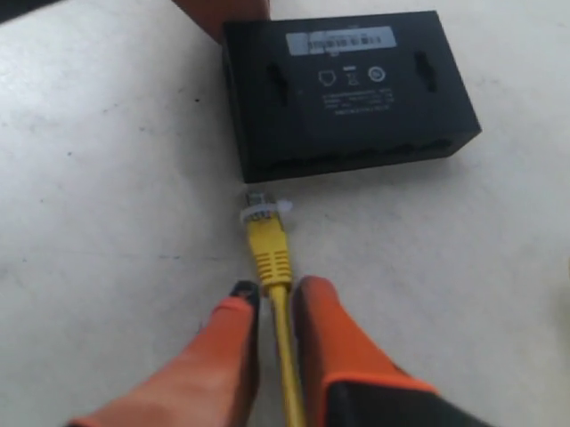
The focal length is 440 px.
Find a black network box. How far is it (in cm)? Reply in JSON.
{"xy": [354, 92], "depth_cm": 15.0}
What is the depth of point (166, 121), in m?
0.161
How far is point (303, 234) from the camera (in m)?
0.154
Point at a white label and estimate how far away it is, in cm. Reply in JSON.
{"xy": [333, 42], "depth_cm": 15.6}
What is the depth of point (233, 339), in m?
0.084
